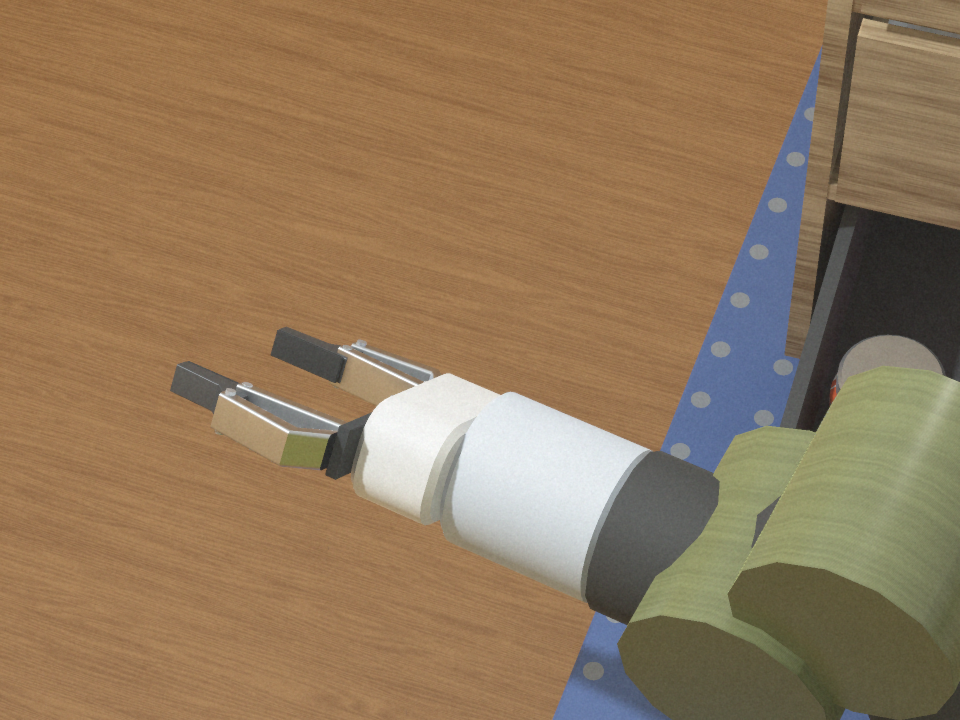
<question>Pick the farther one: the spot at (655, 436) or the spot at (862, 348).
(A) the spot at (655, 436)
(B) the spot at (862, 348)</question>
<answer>A</answer>
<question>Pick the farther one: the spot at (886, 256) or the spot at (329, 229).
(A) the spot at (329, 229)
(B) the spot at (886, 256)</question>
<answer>A</answer>
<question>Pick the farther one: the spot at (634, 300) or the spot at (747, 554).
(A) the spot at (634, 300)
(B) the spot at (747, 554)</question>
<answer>A</answer>
